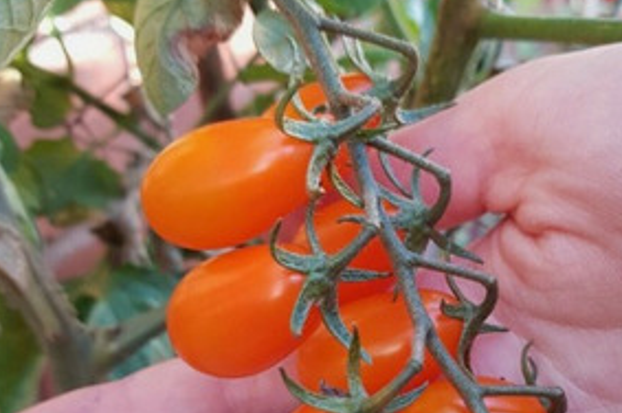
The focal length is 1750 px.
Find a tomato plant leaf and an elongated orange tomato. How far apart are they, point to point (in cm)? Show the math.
Tomato plant leaf: at (181, 18), depth ~ 35.0 cm
Elongated orange tomato: at (225, 183), depth ~ 33.7 cm
Difference across the image ~ 3.6 cm
Depth difference = 35.0 - 33.7 = 1.3 cm
Distance = sqrt(difference across the image**2 + depth difference**2) = sqrt(3.6**2 + 1.3**2) = 3.8 cm
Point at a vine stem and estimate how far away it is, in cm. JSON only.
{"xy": [370, 185], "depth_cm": 31.0}
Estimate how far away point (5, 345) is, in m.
0.438
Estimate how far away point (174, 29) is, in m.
0.350
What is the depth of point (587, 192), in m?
0.394
